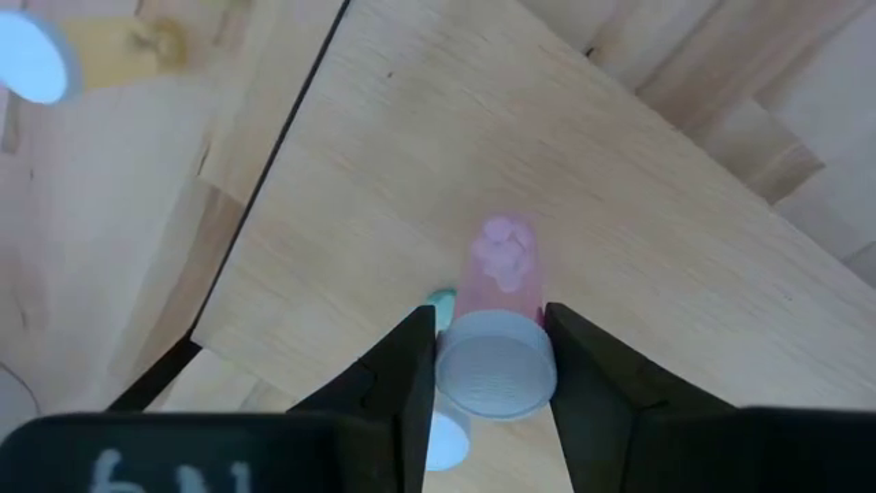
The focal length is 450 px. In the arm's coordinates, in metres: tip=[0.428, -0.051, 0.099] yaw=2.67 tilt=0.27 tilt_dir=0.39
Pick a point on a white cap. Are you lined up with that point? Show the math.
White cap: pixel (496, 367)
Spot straight below the gripper: (484, 323)
Gap right in the picture ≈ 0.003 m
Gap up in the picture ≈ 0.007 m (as if seen from straight overhead; perspective puts the point's pixel below the landing spot)
Picture right, in the arm's axes = (cos(yaw), sin(yaw)) = (cos(2.67), sin(2.67)) = (-0.891, 0.454)
Picture up, in the arm's axes = (-sin(yaw), cos(yaw)) = (-0.454, -0.891)
Move = gap right × picture right + gap up × picture up = 0.003 × (-0.891, 0.454) + 0.007 × (-0.454, -0.891) = (-0.006, -0.005) m
Target = tip + move = (0.428, -0.051) + (-0.006, -0.005) = (0.422, -0.056) m
Distance to move = √((-0.006)² + (-0.005)²) = 0.008 m
Lined up (within 0.02 m)? 0.008 < 0.02, so yes
